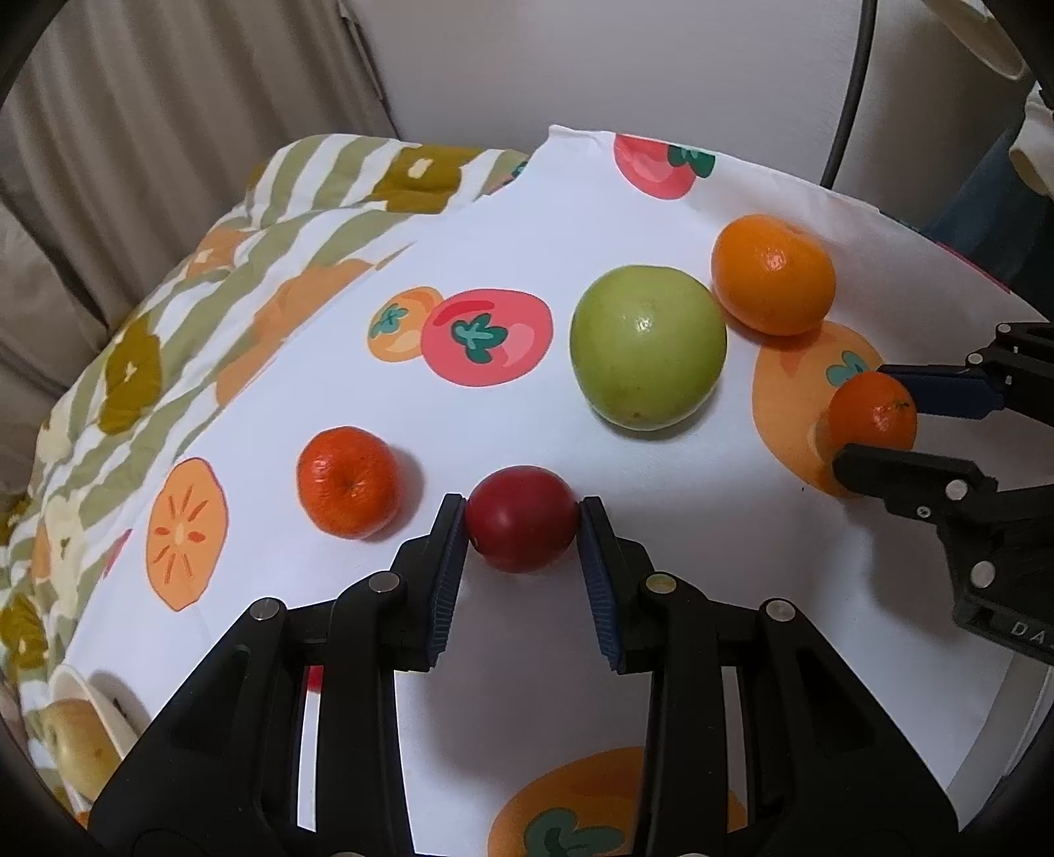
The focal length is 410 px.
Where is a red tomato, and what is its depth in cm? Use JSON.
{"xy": [521, 516], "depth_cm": 10.4}
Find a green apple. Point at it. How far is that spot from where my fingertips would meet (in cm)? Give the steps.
Where the fingertips would meet: at (522, 510), depth ≈ 13.1 cm
Green apple: at (649, 337), depth ≈ 11.3 cm
Forward = object depth − fingertip depth = 11.3 − 13.1 = -1.8 cm
Right of the fingertips ≈ 3.7 cm
Down from the fingertips ≈ -5.4 cm
Straight-line distance = √(forward² + right² + down²) = √((-1.8)² + 3.7² + (-5.4)²) = 6.8 cm
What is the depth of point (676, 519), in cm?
12.6
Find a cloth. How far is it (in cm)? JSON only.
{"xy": [221, 316], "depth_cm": 50.1}
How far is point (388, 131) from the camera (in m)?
1.010
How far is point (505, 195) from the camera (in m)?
0.246
